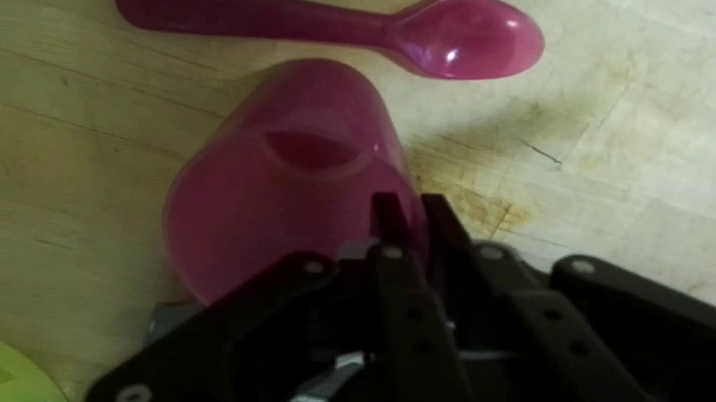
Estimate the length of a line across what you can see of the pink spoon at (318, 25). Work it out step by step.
True span ~ 16.3 cm
Endpoints: (118, 10), (544, 43)
Apparent span = sqrt((544 - 118)**2 + (43 - 10)**2) = 427 px
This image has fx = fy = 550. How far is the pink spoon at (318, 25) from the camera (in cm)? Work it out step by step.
Depth = focal length * true span / apparent span = 550 * 16.3 / 427 = 21.0 cm
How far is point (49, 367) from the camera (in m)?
0.302
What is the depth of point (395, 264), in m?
0.122
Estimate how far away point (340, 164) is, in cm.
23.9
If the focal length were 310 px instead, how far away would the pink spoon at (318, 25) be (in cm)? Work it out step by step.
Depth = focal length * true span / apparent span = 310 * 16.3 / 427 = 11.8 cm
